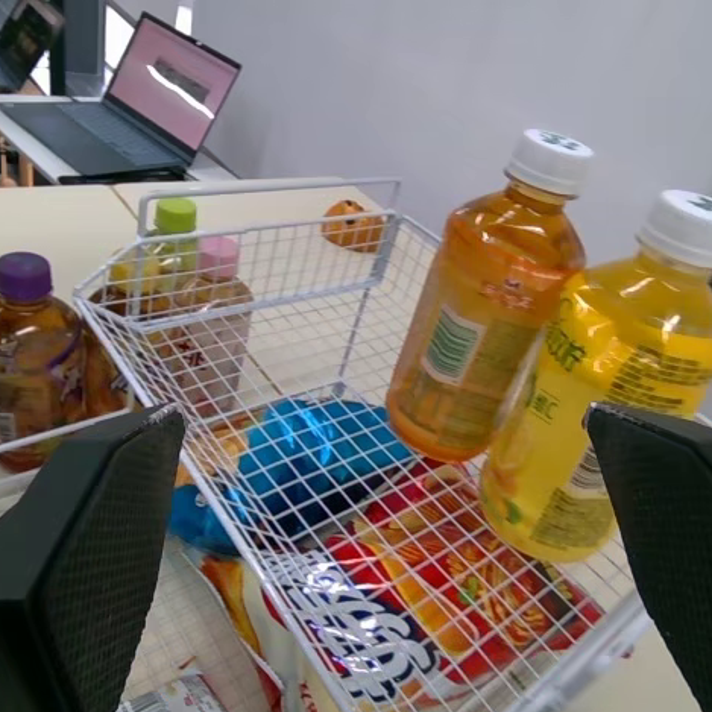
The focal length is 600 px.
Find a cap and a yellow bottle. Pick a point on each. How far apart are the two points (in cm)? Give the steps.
Cap: at (548, 160), depth ≈ 21.8 cm
Yellow bottle: at (636, 337), depth ≈ 19.6 cm
Offset across the image ≈ 7.0 cm
Depth offset = 21.8 − 19.6 = 2.2 cm
Straight-line distance = √(offset across the image² + depth offset²) = √(7.0² + 2.2²) = 7.3 cm
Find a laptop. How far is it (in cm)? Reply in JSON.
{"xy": [157, 110], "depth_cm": 112.3}
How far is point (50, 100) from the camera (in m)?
1.139
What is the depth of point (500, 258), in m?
0.233
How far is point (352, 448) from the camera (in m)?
0.365
